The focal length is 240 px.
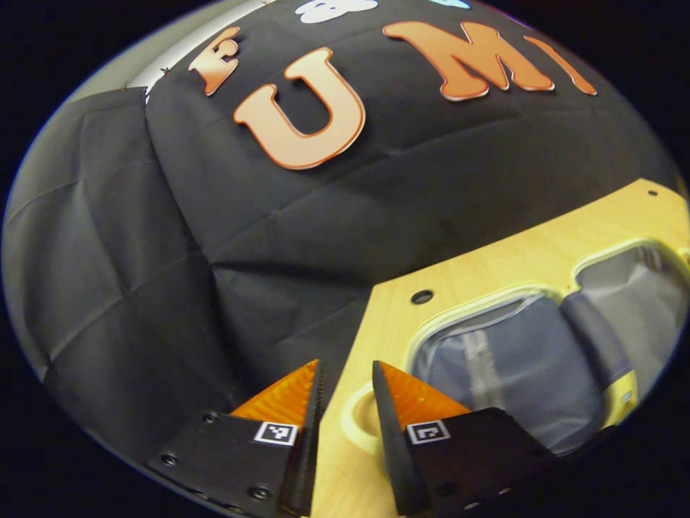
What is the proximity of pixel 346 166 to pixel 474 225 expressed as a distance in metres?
0.354

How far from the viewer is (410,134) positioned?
42.1 centimetres

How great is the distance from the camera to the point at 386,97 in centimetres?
38.2

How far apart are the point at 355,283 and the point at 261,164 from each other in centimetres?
45.6

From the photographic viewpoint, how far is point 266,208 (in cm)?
56.9

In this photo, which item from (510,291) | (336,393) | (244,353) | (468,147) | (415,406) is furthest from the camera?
(244,353)

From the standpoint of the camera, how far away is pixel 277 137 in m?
0.480

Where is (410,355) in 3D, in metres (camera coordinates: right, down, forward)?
(0.080, 0.135, 0.253)

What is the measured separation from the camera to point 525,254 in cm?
41.7

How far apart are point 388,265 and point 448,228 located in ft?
0.652

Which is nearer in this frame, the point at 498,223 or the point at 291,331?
the point at 498,223

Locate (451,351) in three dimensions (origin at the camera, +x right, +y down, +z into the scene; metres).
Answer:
(0.142, 0.140, 0.260)

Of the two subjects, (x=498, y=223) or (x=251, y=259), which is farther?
(x=251, y=259)

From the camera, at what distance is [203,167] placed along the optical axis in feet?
1.754

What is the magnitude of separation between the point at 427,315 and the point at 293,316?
0.387 metres

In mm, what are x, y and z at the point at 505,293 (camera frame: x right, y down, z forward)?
(229, 55, 266)

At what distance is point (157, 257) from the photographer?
18.77 inches

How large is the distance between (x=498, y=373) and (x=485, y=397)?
0.118ft

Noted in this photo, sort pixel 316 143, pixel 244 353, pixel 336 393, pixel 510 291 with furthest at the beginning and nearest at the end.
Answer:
pixel 244 353 > pixel 316 143 > pixel 336 393 > pixel 510 291

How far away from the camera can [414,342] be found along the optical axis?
27.5 cm

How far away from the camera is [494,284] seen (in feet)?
1.297

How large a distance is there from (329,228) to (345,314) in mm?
286

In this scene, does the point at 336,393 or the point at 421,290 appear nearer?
the point at 336,393
